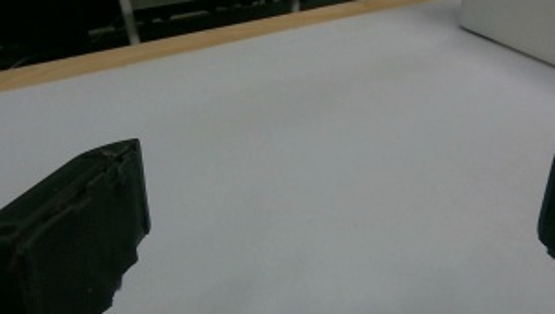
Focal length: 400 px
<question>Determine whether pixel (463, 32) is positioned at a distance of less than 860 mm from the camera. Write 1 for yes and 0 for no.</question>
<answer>1</answer>
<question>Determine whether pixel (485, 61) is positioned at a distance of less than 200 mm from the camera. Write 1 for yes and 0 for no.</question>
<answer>0</answer>
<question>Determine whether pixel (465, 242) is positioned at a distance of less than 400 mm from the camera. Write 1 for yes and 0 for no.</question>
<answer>1</answer>
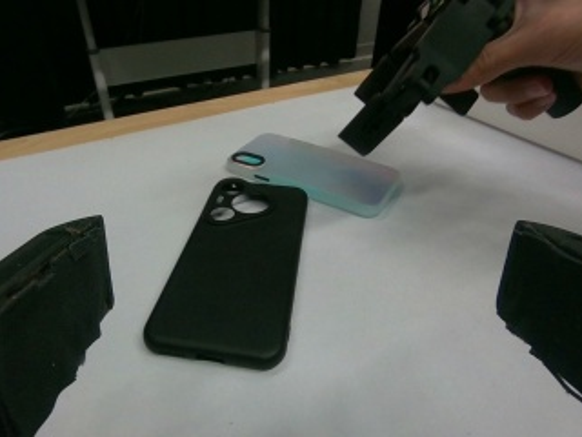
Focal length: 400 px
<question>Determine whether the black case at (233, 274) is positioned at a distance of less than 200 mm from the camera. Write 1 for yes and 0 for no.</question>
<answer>0</answer>
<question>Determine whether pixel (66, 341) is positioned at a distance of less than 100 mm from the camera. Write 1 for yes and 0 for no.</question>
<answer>1</answer>
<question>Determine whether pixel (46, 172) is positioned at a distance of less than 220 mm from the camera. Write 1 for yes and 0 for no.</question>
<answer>0</answer>
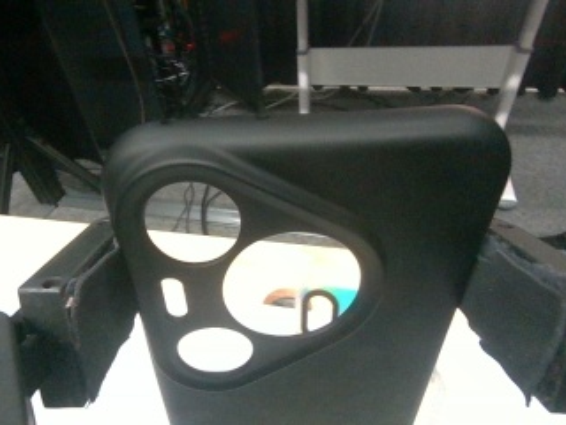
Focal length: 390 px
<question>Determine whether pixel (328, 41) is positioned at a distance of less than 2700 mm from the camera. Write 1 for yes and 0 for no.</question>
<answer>1</answer>
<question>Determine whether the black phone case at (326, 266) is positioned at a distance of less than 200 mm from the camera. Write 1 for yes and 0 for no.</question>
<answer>0</answer>
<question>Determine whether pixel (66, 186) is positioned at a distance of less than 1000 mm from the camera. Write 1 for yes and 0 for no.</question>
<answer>0</answer>
